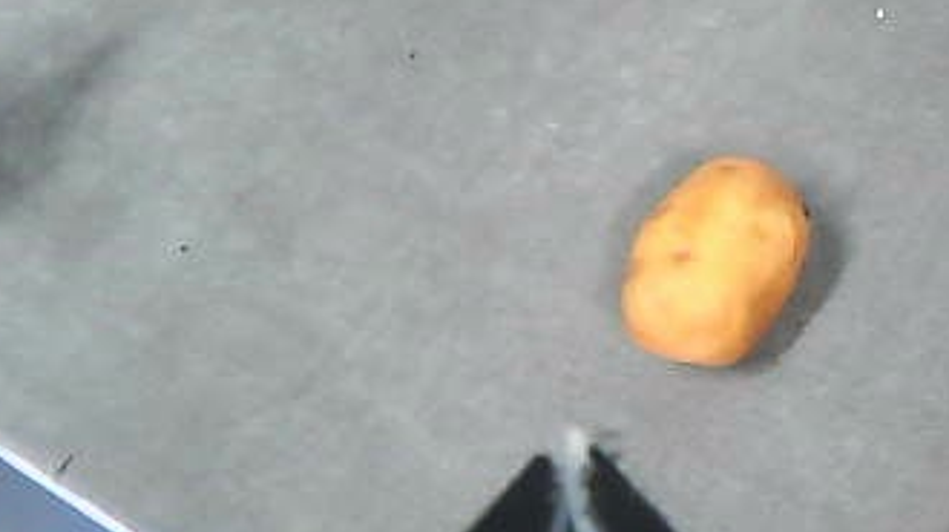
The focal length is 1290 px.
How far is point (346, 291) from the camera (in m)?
0.569
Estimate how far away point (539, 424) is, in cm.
51.9
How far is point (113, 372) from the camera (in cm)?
56.8
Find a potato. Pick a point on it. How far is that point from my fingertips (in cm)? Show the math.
Where the fingertips would meet: pixel (573, 483), depth ≈ 13.4 cm
Potato: pixel (717, 260), depth ≈ 48.2 cm
Forward = object depth - fingertip depth = 48.2 - 13.4 = 34.8 cm
Right of the fingertips ≈ 5.3 cm
Down from the fingertips ≈ -1.6 cm
Total distance = √(forward² + right² + down²) = √(34.8² + 5.3² + (-1.6)²) = 35.2 cm
